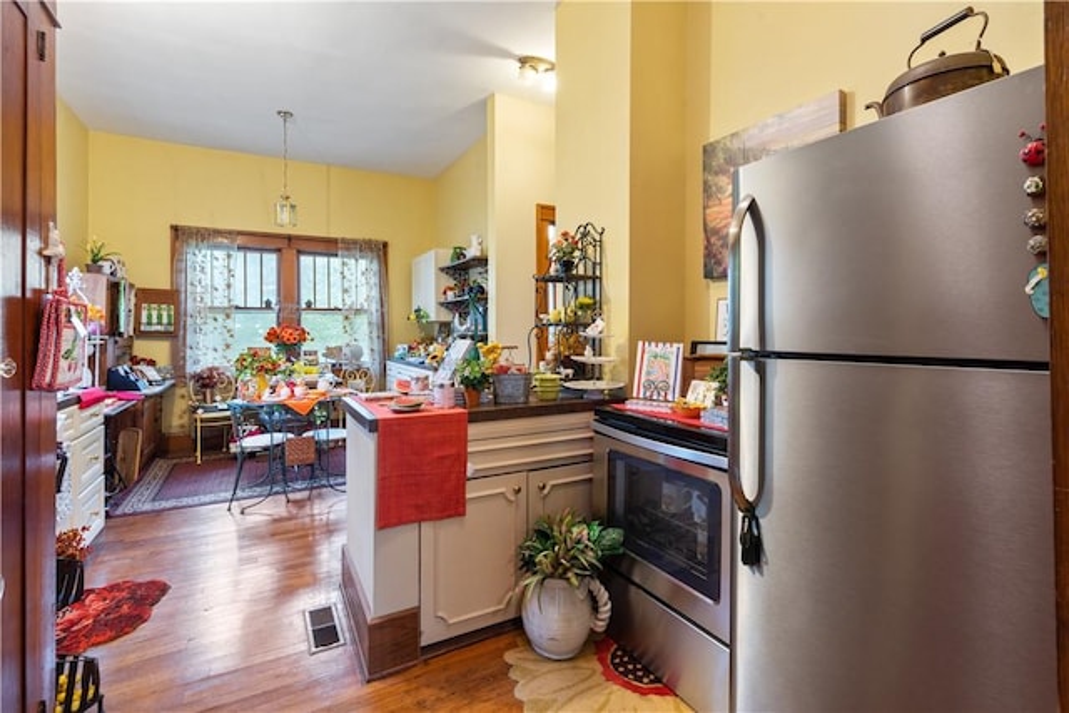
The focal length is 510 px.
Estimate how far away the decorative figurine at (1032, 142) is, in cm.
82.8
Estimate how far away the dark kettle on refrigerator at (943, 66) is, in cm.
116.8
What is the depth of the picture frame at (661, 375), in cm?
229.3
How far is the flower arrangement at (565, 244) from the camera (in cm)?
266.6
